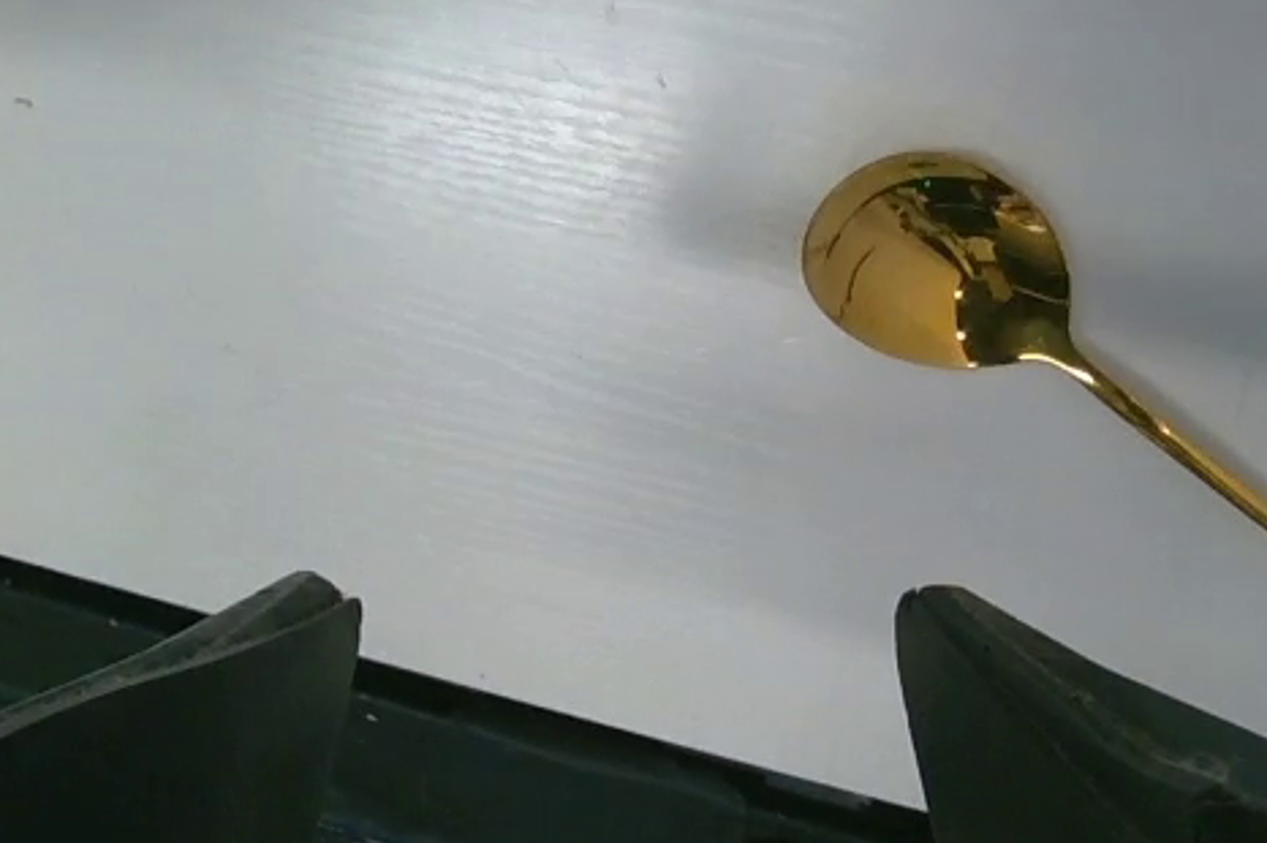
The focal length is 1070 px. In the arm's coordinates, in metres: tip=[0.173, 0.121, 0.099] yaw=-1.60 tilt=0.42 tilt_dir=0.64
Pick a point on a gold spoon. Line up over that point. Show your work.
Gold spoon: pixel (961, 273)
Where the gripper would land: (744, 333)
Offset right in the picture ~ 0.041 m
Offset up in the picture ~ 0.022 m
Picture right, in the arm's axes = (cos(yaw), sin(yaw)) = (cos(-1.60), sin(-1.60)) = (-0.029, -1.000)
Picture up, in the arm's axes = (-sin(yaw), cos(yaw)) = (1.000, -0.029)
Move = offset right * picture right + offset up * picture up = 0.041 * (-0.029, -1.000) + 0.022 * (1.000, -0.029) = (0.021, -0.042) m
Target = tip + move = (0.173, 0.121) + (0.021, -0.042) = (0.194, 0.079) m
Length of the move = sqrt(0.021**2 + (-0.042)**2) = 0.047 m
Already lined up (within 0.02 m)? 0.047 >= 0.02, so no
